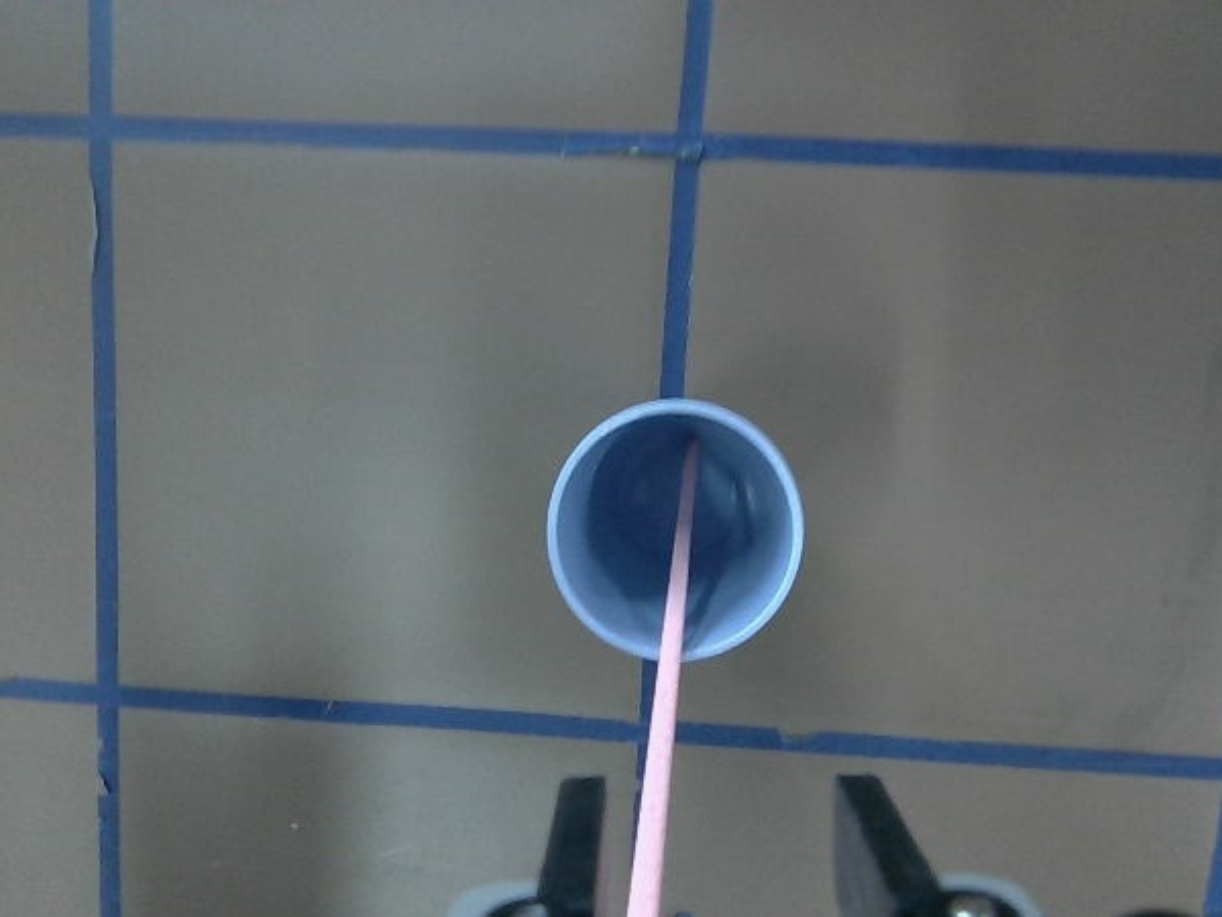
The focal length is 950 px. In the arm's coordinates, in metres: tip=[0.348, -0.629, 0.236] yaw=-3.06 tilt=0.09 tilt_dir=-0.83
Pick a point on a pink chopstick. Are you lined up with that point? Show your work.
Pink chopstick: at (677, 594)
Going straight down, the gripper lands at: (714, 658)
Offset right in the image: about -0.012 m
Offset up in the image: about 0.017 m
Image right, in the arm's axes = (cos(yaw), sin(yaw)) = (cos(-3.06), sin(-3.06)) = (-0.997, -0.082)
Image up, in the arm's axes = (-sin(yaw), cos(yaw)) = (0.082, -0.997)
Move = offset right * image right + offset up * image up = -0.012 * (-0.997, -0.082) + 0.017 * (0.082, -0.997) = (0.013, -0.016) m
Target = tip + move = (0.348, -0.629) + (0.013, -0.016) = (0.361, -0.645) m
Distance to move = sqrt(0.013^2 + (-0.016)^2) = 0.021 m
Lined up (within 0.02 m)? 0.021 >= 0.02, so no
